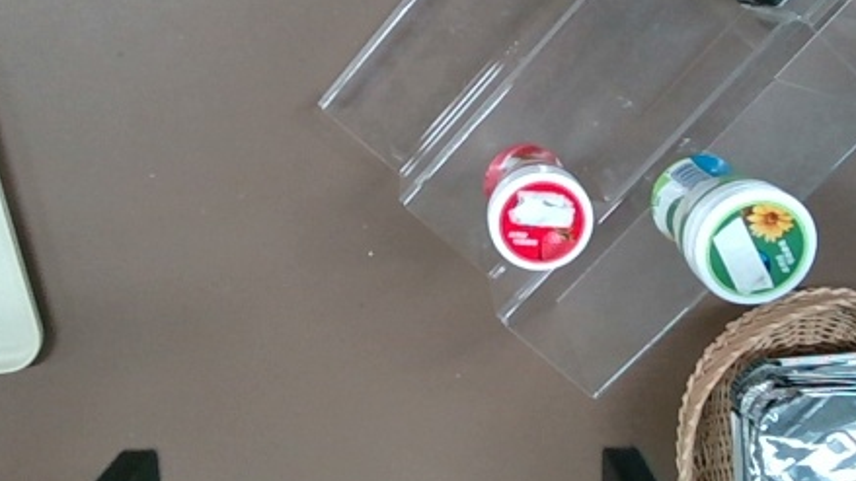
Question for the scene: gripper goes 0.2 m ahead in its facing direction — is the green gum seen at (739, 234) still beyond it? no
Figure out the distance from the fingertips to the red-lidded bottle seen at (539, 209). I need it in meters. about 0.246 m
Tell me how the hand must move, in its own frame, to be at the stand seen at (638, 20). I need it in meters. 0.131 m to the right / 0.120 m up / 0.312 m forward
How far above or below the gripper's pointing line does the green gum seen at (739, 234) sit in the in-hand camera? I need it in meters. 0.015 m up
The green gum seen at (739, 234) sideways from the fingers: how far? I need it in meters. 0.142 m to the right
